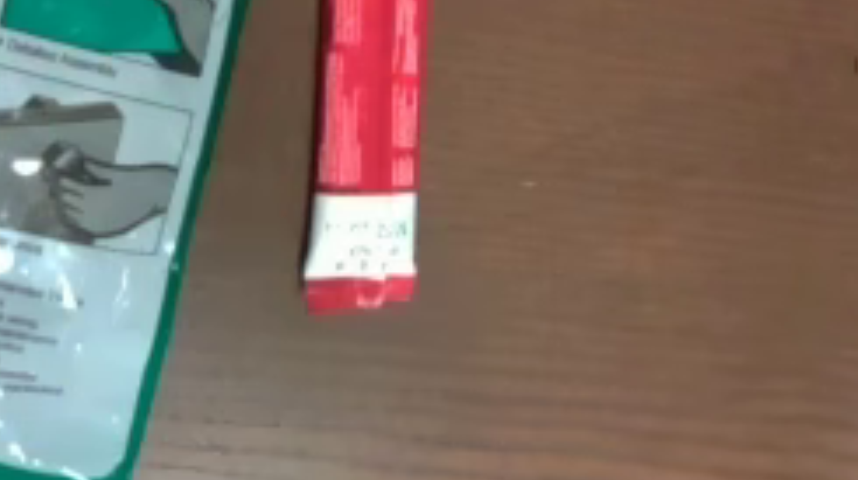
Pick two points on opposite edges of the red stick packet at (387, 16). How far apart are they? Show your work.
Physical size: about 2.8 cm
Edges: (326, 15), (424, 18)
Size in pixels = sqrt((424 - 326)^2 + (18 - 15)^2) = 98 px
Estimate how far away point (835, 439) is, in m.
0.391
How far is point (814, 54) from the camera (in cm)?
35.7
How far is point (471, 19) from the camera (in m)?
0.321
